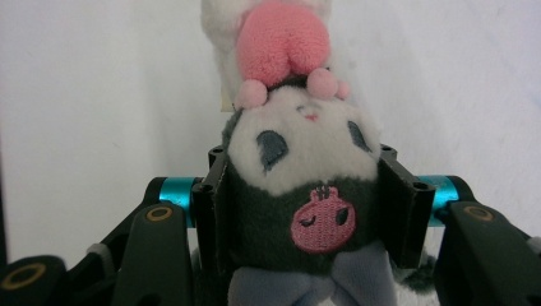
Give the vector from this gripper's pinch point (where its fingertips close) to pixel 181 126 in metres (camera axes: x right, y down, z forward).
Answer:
(-0.061, -0.022, 0.052)

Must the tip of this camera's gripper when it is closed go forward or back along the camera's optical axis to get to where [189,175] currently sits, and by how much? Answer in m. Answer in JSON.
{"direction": "forward", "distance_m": 0.045}

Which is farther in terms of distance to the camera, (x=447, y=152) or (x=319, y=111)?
(x=447, y=152)

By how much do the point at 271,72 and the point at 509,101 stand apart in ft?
0.48

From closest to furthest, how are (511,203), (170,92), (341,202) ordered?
(341,202) < (511,203) < (170,92)

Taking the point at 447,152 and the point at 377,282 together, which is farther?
the point at 447,152

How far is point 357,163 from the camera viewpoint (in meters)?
0.07

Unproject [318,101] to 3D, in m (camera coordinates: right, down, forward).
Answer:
(0.012, -0.013, 0.071)

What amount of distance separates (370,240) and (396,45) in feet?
0.43

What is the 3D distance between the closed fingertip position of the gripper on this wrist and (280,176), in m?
0.05

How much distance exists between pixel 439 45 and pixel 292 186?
0.15 meters

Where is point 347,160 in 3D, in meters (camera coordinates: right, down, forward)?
(0.018, 0.002, 0.064)

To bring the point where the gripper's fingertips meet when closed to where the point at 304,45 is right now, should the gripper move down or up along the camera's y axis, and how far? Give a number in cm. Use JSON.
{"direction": "up", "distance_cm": 3.4}

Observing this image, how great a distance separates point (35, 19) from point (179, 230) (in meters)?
0.23

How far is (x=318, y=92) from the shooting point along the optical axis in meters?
0.07

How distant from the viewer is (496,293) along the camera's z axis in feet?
0.15

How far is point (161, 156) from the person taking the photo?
162mm

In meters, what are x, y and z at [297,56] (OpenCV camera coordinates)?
(0.007, -0.024, 0.070)

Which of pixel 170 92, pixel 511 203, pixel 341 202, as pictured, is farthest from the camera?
pixel 170 92

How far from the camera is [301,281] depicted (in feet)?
0.21

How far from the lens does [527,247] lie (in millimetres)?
56

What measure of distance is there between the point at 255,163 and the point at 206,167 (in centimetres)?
9.9

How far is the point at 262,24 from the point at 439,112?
12.2cm

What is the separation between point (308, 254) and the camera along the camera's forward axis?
0.211 feet

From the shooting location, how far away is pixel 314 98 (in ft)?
0.23

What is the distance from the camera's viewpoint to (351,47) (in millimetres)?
163

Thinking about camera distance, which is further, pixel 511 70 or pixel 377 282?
pixel 511 70
